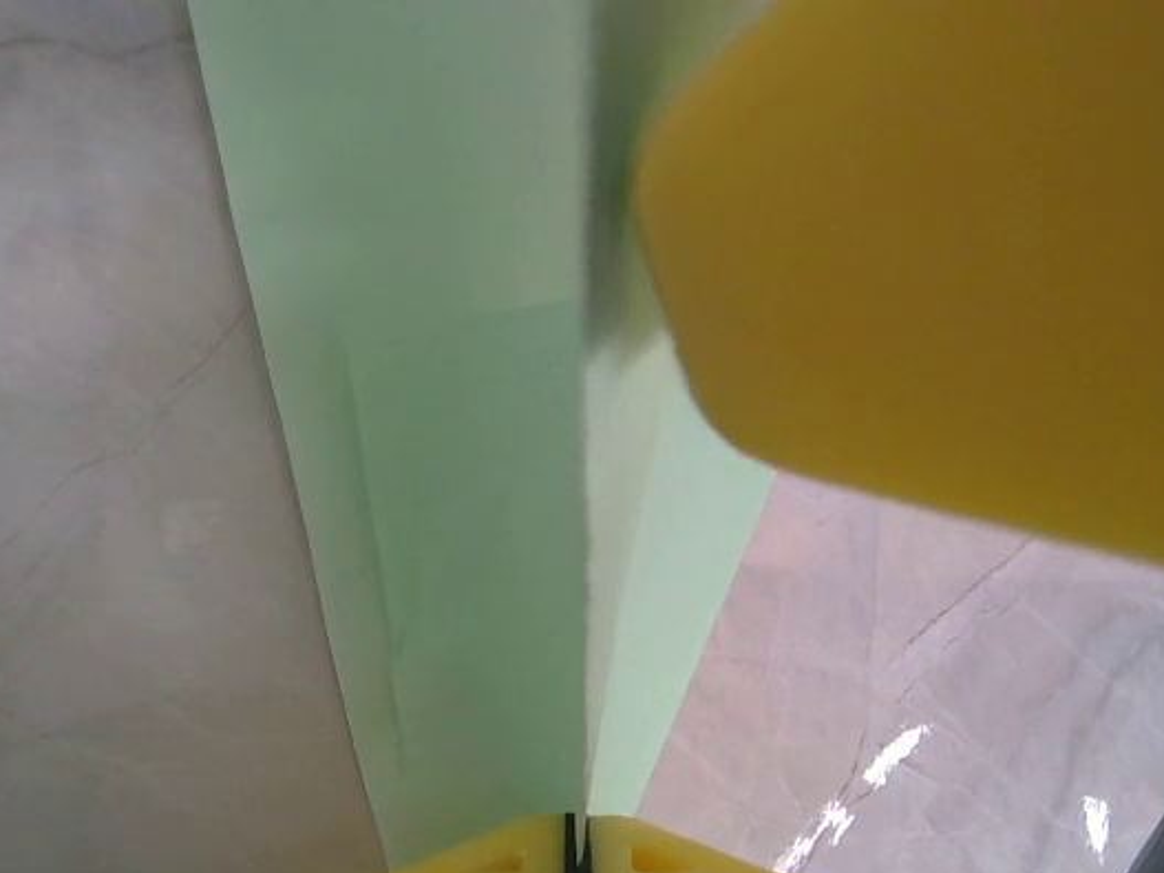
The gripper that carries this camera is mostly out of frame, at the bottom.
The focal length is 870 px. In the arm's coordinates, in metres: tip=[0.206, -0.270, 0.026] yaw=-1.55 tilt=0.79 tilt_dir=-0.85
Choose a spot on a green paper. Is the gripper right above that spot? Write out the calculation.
Green paper: pixel (531, 518)
Where the gripper would land: (519, 835)
Gap right in the picture ≈ 0.004 m
Gap up in the picture ≈ 0.038 m
Picture right, in the arm's axes = (cos(yaw), sin(yaw)) = (cos(-1.55), sin(-1.55)) = (0.021, -1.000)
Picture up, in the arm's axes = (-sin(yaw), cos(yaw)) = (1.000, 0.021)
Move = gap right * picture right + gap up * picture up = 0.004 * (0.021, -1.000) + 0.038 * (1.000, 0.021) = (0.038, -0.003) m
Goal = tip + move = (0.206, -0.270) + (0.038, -0.003) = (0.244, -0.273) m
Distance to move = sqrt(0.038^2 + (-0.003)^2) = 0.038 m
Lined up (within 0.02 m)? 0.038 >= 0.02, so no
